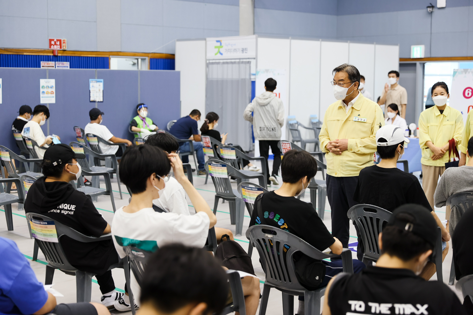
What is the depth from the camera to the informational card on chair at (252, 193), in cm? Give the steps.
Edge pixels: (241, 192), (263, 192)
Physical size parallel to the image plane: about 18.2 cm
Size in the image = 263 - 241 = 22 px
Focal length: about 480 px
Depth = focal length * physical size / size in the image = 480 * 18.2 / 22 = 397.1 cm
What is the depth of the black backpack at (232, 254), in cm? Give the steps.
Edge pixels: (218, 245), (255, 275)
Physical size parallel to the image plane: about 26.5 cm
Size in the image = sqrt((255 - 218)^2 + (275 - 245)^2) = 48 px
Depth = focal length * physical size / size in the image = 480 * 26.5 / 48 = 265.0 cm
